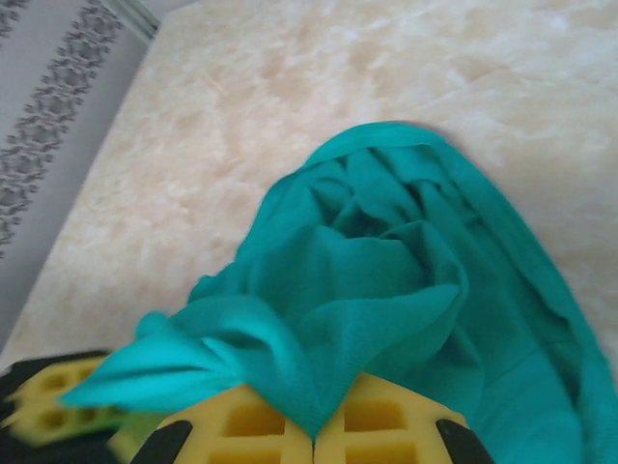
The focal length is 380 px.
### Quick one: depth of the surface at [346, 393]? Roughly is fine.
about 7 cm

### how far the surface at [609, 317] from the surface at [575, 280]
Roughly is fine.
about 3 cm

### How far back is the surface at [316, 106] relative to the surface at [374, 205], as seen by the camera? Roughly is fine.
about 11 cm

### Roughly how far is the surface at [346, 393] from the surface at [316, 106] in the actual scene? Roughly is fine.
about 38 cm

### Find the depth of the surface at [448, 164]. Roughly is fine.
about 29 cm

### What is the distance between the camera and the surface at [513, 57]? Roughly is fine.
about 32 cm

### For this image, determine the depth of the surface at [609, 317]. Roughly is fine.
about 22 cm

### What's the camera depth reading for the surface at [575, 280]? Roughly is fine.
about 24 cm

